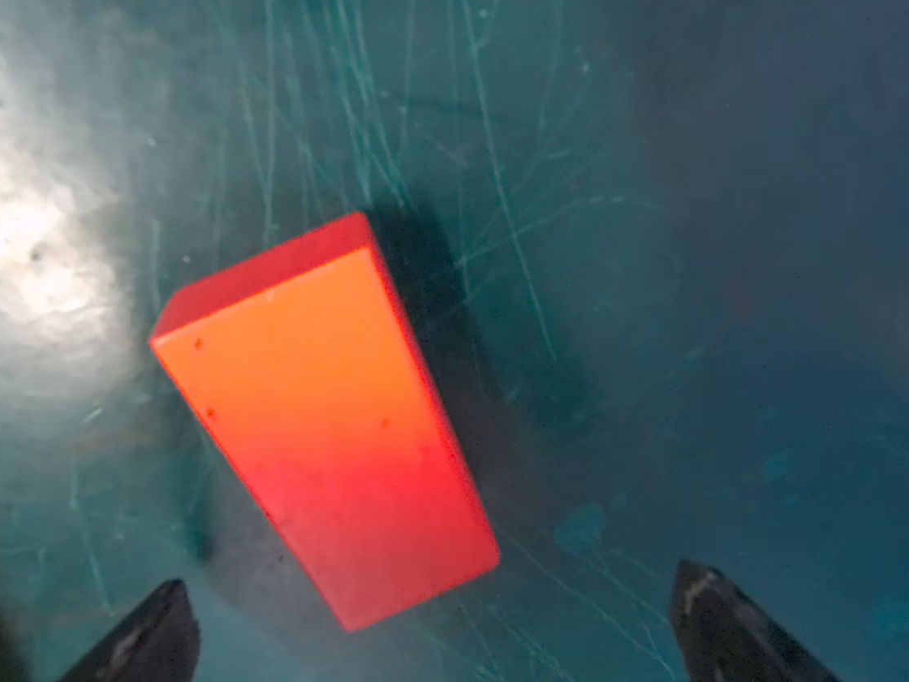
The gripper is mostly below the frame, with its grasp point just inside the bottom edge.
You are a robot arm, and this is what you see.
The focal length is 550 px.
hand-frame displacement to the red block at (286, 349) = left: 23 mm; up: 53 mm; forward: 2 mm
